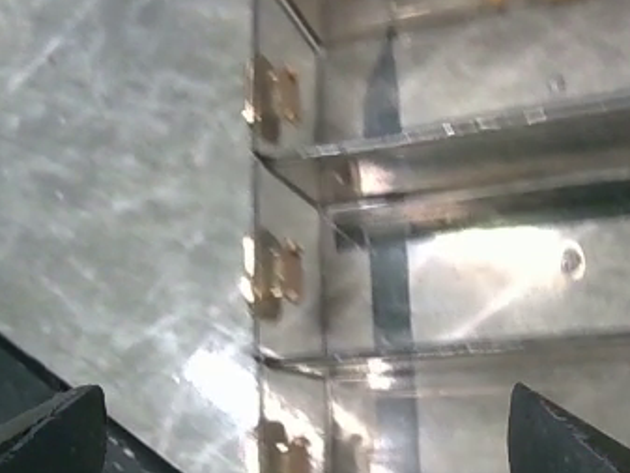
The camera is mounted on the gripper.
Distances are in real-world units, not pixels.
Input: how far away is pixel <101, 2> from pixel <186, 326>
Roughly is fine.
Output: about 199 millimetres
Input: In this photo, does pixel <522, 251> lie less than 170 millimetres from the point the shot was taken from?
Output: nope
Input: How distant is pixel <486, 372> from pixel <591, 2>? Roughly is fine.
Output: about 165 millimetres
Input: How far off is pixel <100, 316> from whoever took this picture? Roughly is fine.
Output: about 379 millimetres
